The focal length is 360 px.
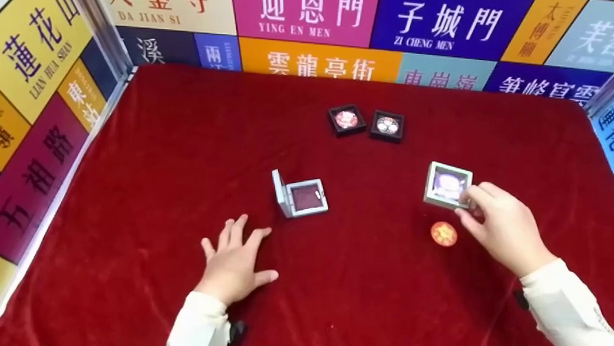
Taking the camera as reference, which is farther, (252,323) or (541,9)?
(541,9)

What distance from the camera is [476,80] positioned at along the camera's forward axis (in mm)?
886

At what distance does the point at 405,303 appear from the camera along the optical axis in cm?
60.6

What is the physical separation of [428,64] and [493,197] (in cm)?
47.0

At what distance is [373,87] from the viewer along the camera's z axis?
35.40 inches

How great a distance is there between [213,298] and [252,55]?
23.53 inches

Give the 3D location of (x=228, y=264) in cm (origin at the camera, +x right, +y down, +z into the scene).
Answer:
(-12.0, 13.9, 56.0)

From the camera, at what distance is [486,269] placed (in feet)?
2.088

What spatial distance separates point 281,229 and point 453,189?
0.314 meters

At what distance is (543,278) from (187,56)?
0.865m

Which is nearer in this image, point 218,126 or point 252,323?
point 252,323

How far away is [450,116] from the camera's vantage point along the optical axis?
833 mm

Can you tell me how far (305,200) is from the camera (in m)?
0.700

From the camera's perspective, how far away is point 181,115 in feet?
2.701

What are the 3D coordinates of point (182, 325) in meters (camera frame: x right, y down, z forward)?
(-0.165, 0.202, 0.491)

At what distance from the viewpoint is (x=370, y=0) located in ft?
2.453

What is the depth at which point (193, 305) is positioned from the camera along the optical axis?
0.504 meters

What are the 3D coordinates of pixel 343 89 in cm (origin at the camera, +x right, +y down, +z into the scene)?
(9.1, -20.8, 89.5)

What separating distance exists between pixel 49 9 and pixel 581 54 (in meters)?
1.116

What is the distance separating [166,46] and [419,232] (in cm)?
72.5
